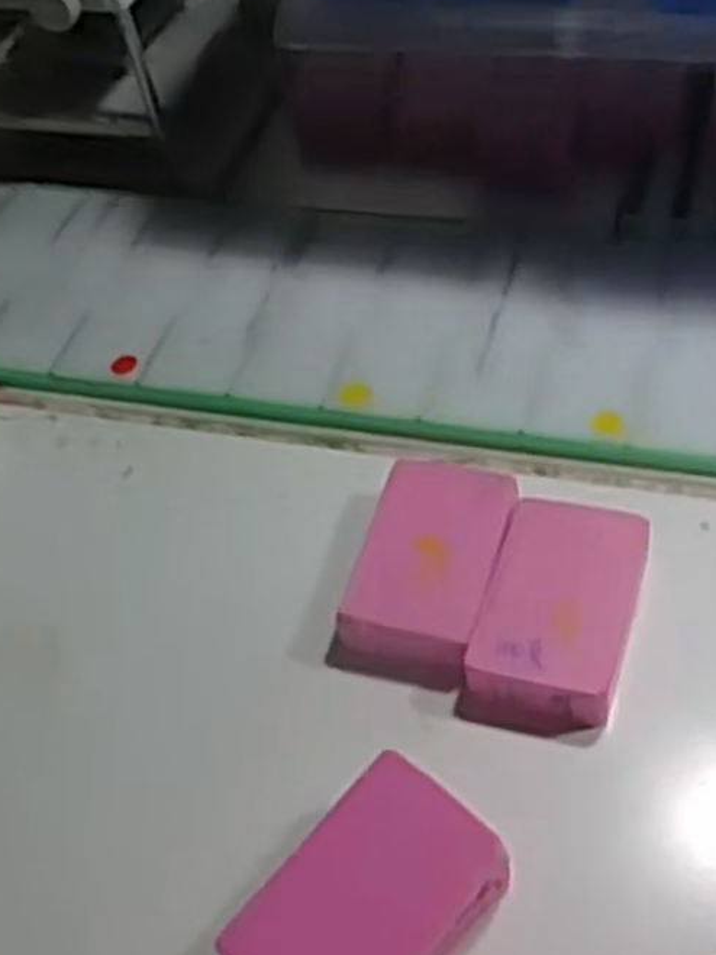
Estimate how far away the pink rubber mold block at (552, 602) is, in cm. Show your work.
Endpoints: (583, 505), (524, 734)
Actual size ≈ 7.3 cm
Size in pixels = √((583 − 524)² + (734 − 505)²) = 236 px
Focal length ≈ 1160 px
Distance = focal length × actual size / size in pixels = 1160 × 7.3 / 236 = 35.9 cm
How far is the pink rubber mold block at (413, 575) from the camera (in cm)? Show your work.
Endpoints: (452, 463), (387, 677)
Actual size ≈ 7.2 cm
Size in pixels = √((452 − 387)² + (677 − 463)²) = 224 px
Distance = focal length × actual size / size in pixels = 1160 × 7.2 / 224 = 37.3 cm
